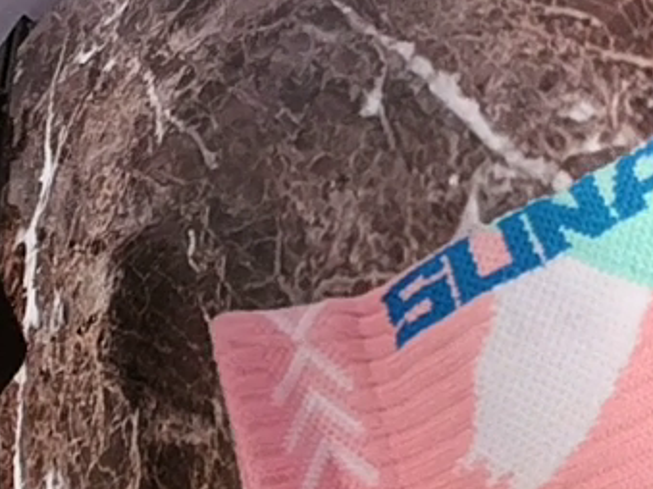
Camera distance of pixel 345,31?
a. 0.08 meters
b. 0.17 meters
b.
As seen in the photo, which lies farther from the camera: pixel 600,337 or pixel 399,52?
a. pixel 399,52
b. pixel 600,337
a.
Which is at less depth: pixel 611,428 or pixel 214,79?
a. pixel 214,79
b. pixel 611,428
b.
